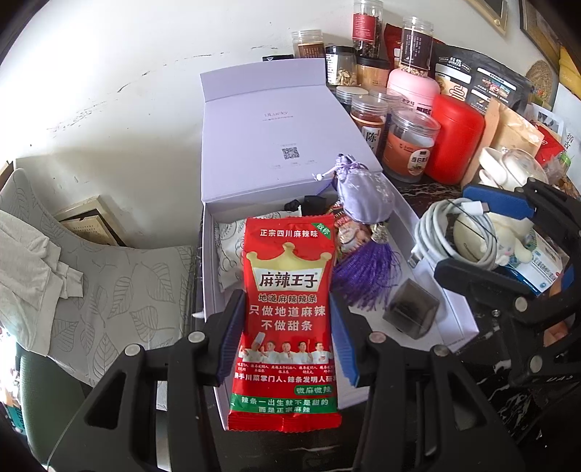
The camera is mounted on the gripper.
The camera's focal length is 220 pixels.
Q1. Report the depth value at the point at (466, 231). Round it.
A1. 22 centimeters

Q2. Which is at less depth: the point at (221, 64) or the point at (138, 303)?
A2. the point at (221, 64)

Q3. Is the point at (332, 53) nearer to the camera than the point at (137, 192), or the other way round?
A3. the point at (332, 53)

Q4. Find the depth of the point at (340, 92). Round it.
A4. 32 centimeters

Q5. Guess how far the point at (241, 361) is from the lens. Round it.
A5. 10 centimeters

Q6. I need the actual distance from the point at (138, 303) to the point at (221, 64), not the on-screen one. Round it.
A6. 63 centimeters

